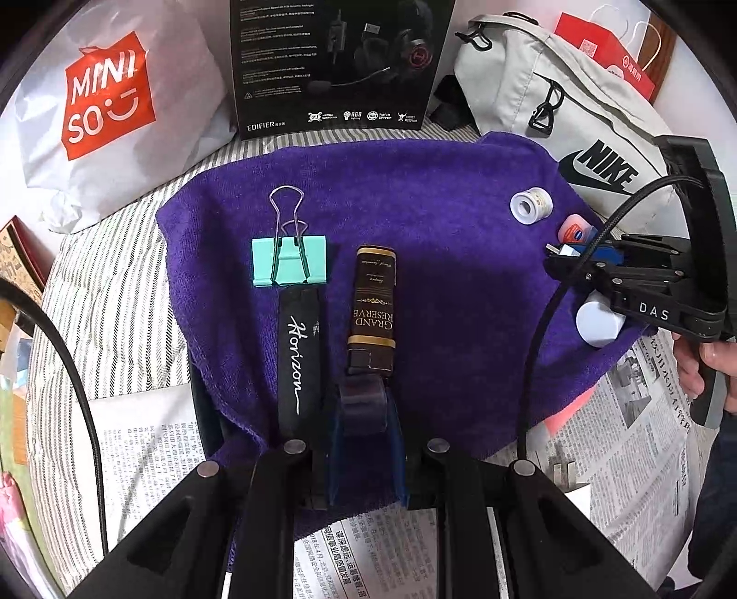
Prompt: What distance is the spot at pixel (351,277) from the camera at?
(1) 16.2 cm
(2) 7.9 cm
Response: 1

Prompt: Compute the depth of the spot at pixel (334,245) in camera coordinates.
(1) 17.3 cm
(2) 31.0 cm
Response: 1

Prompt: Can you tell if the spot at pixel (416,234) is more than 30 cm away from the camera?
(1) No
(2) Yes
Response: 1

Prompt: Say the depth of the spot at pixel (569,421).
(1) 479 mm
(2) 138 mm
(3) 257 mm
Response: 2

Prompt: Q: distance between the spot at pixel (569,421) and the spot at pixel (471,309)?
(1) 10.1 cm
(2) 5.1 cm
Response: 1

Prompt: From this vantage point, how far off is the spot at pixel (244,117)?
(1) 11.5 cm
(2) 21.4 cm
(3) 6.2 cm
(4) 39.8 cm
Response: 2

